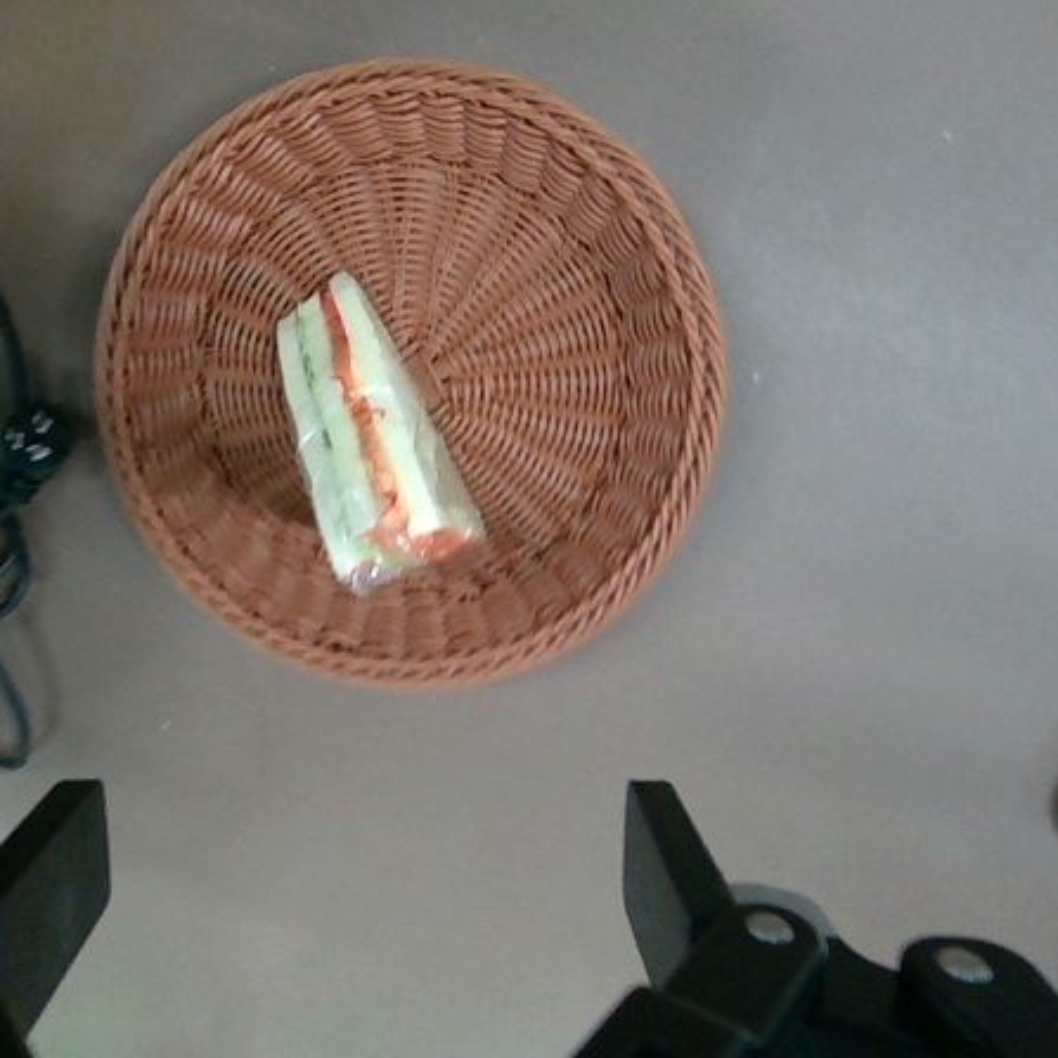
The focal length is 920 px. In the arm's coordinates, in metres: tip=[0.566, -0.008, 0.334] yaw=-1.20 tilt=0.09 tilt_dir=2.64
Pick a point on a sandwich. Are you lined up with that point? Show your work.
Sandwich: pixel (370, 455)
Spot straight below the gripper: (448, 505)
Gap right in the image ≈ -0.033 m
Gap up in the image ≈ 0.020 m
Image right, in the arm's axes = (cos(yaw), sin(yaw)) = (cos(-1.20), sin(-1.20)) = (0.362, -0.932)
Image up, in the arm's axes = (-sin(yaw), cos(yaw)) = (0.932, 0.362)
Move = gap right × image right + gap up × image up = -0.033 × (0.362, -0.932) + 0.020 × (0.932, 0.362) = (0.007, 0.038) m
Goal = tip + move = (0.566, -0.008) + (0.007, 0.038) = (0.573, 0.030) m
Length of the move = √(0.007² + 0.038²) = 0.039 m
Lined up (within 0.02 m)? 0.039 ≥ 0.02, so no
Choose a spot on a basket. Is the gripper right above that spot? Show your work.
Basket: pixel (600, 254)
Spot straight below the gripper: (448, 505)
Gap right in the image ≈ 0.068 m
Gap up in the image ≈ 0.103 m
Image right, in the arm's axes = (cos(yaw), sin(yaw)) = (cos(-1.20), sin(-1.20)) = (0.362, -0.932)
Image up, in the arm's axes = (-sin(yaw), cos(yaw)) = (0.932, 0.362)
Move = gap right × image right + gap up × image up = 0.068 × (0.362, -0.932) + 0.103 × (0.932, 0.362) = (0.121, -0.026) m
Goal = tip + move = (0.566, -0.008) + (0.121, -0.026) = (0.687, -0.034) m
Length of the move = √(0.121² + (-0.026)²) = 0.124 m
Lined up (within 0.02 m)? 0.124 ≥ 0.02, so no
